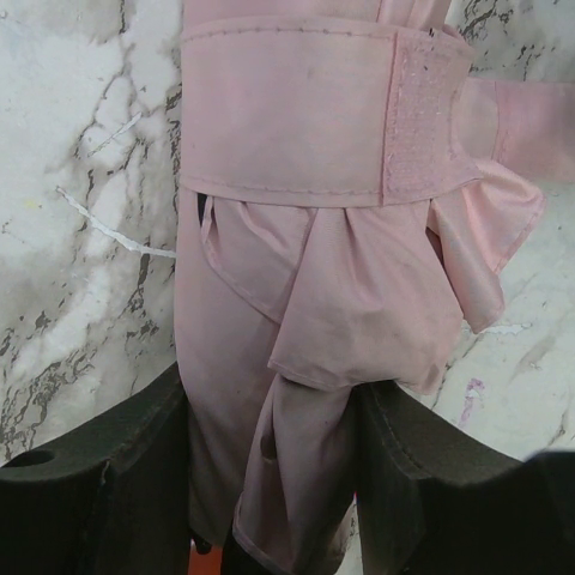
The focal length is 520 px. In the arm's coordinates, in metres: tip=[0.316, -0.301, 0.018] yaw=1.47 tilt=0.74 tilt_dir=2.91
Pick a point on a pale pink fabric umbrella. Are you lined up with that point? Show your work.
Pale pink fabric umbrella: pixel (362, 155)
Spot straight below the gripper: (276, 358)
Error right in the picture ≈ 0.012 m
Error up in the picture ≈ 0.051 m
Picture right, in the arm's axes = (cos(yaw), sin(yaw)) = (cos(1.47), sin(1.47)) = (0.101, 0.995)
Picture up, in the arm's axes = (-sin(yaw), cos(yaw)) = (-0.995, 0.101)
Move = error right × picture right + error up × picture up = 0.012 × (0.101, 0.995) + 0.051 × (-0.995, 0.101) = (-0.050, 0.017) m
Target = tip + move = (0.316, -0.301) + (-0.050, 0.017) = (0.266, -0.284) m
Length of the move = √((-0.050)² + 0.017²) = 0.053 m
Lined up (within 0.02 m)? 0.053 ≥ 0.02, so no
